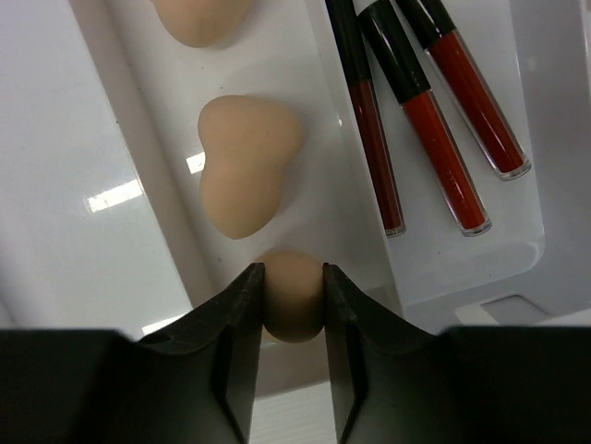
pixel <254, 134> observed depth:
12.8 cm.
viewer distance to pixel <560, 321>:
14.1 cm.
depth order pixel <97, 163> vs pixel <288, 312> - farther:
Pixel <97, 163>.
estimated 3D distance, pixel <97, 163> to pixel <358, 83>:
11.7 cm.
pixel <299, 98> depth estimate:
15.3 cm.
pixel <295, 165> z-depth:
16.0 cm.
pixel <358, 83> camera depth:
14.4 cm.
